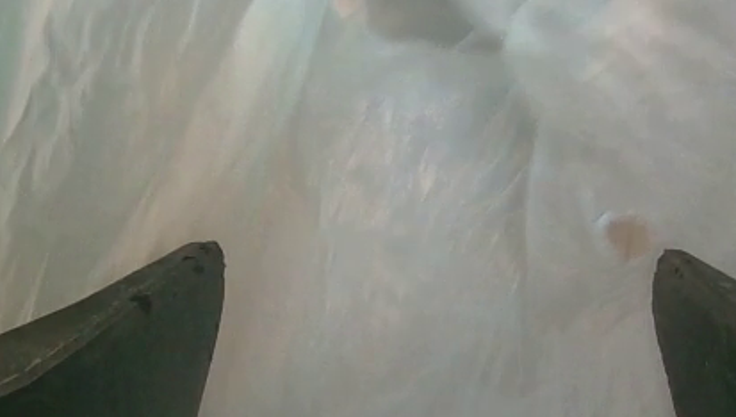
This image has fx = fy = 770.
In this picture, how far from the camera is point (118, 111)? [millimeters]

about 242 mm

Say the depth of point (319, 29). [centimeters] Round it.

about 25 cm

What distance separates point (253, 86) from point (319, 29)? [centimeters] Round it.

about 3 cm

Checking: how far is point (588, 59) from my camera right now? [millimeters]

about 243 mm

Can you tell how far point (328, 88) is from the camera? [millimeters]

about 247 mm

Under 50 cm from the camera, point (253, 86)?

yes

